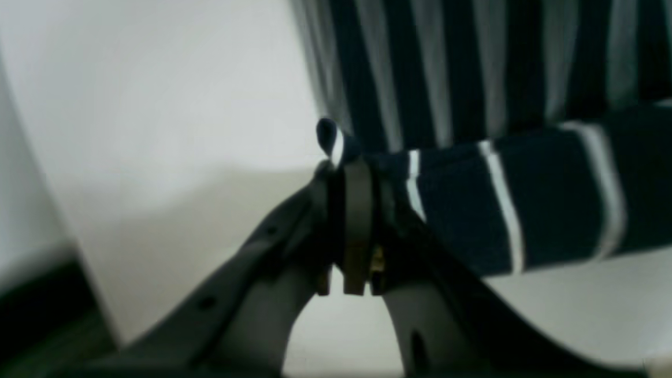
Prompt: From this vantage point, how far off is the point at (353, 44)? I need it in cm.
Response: The depth is 17.0 cm.

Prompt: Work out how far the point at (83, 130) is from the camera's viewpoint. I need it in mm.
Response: Somewhere near 282 mm.

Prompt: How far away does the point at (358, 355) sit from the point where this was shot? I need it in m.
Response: Roughly 0.224 m from the viewpoint.

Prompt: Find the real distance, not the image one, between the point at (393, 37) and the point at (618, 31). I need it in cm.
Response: Close to 9.8 cm.

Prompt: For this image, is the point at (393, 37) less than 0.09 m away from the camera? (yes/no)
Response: No.

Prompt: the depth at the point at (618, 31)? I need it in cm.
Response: The camera is 13.1 cm from the point at (618, 31).

